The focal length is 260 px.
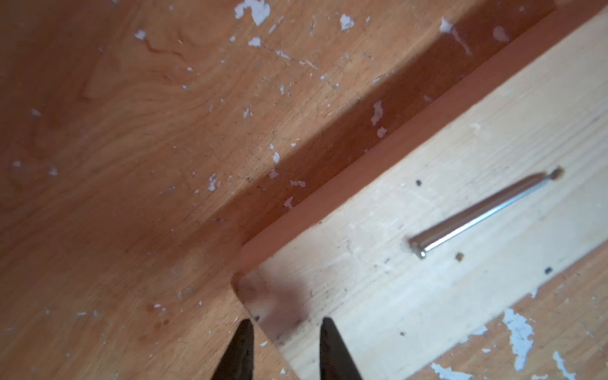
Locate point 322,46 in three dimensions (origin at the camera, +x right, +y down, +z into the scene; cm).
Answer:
(0.9, -6.8, 13.1)

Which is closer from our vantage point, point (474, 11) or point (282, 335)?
point (282, 335)

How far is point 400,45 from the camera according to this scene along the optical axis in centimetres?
13.5

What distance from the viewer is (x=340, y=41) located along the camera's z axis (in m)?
0.131

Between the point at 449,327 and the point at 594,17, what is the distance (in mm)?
124

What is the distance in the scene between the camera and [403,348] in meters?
0.117

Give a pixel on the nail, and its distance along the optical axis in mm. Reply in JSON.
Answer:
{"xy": [481, 213], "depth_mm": 107}

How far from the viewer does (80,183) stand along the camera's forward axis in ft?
0.419

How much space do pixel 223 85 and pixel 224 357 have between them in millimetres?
111

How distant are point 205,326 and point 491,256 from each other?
0.147 meters

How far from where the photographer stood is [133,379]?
148 millimetres

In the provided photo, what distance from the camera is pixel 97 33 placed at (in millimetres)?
118

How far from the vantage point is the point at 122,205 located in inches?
5.19

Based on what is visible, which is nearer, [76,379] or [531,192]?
[531,192]

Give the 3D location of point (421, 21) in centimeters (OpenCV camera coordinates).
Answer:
(5.9, -8.0, 13.4)

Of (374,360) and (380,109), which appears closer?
(374,360)

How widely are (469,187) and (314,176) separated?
6.8cm

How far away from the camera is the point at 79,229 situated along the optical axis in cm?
13.1
